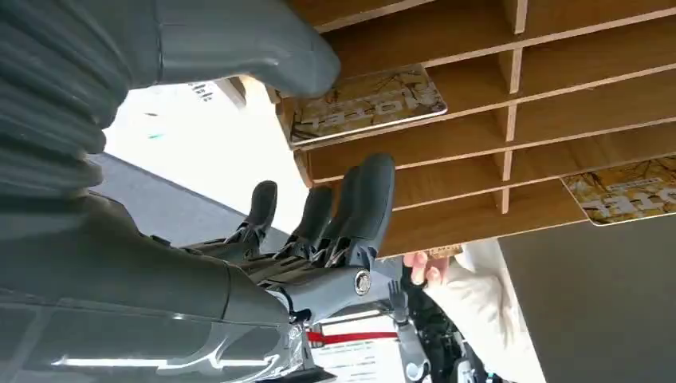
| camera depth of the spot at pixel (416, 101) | 4.6 inches |
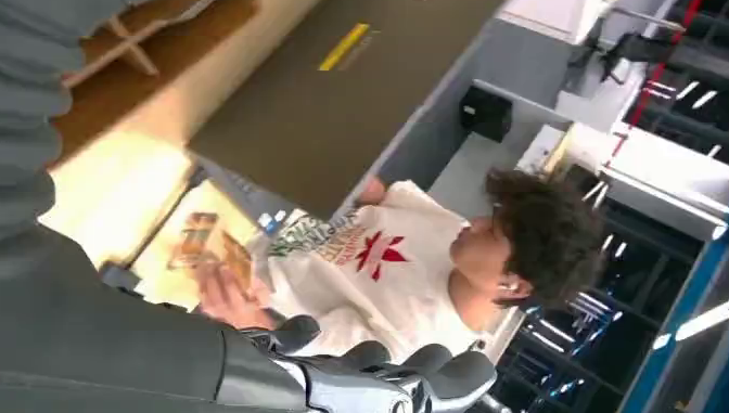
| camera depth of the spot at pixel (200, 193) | 22.9 inches |
